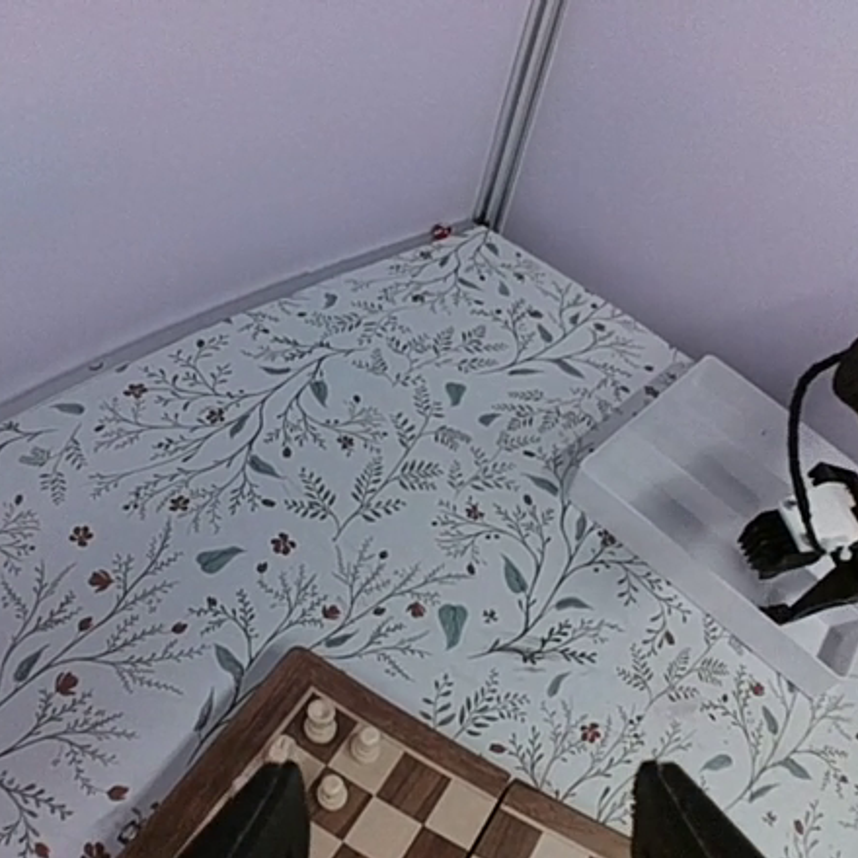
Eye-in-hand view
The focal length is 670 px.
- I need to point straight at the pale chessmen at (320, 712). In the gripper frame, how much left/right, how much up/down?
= left: 75 millimeters, down: 162 millimeters
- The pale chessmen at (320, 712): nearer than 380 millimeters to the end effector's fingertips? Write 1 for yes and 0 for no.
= 1
